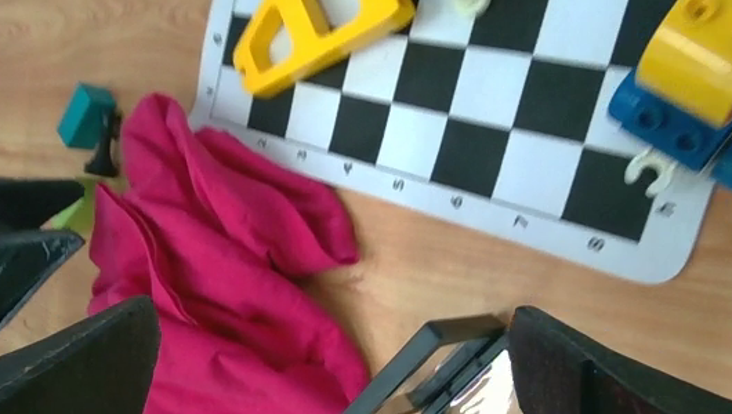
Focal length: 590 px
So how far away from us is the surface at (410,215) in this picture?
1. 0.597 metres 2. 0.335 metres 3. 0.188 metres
2
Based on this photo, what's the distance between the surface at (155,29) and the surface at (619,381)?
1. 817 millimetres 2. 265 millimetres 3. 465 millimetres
3
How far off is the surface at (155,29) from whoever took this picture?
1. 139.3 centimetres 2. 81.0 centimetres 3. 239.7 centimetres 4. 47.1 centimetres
4
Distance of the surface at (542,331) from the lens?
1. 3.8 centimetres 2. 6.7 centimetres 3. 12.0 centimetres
3
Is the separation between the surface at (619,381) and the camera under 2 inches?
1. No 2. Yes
1
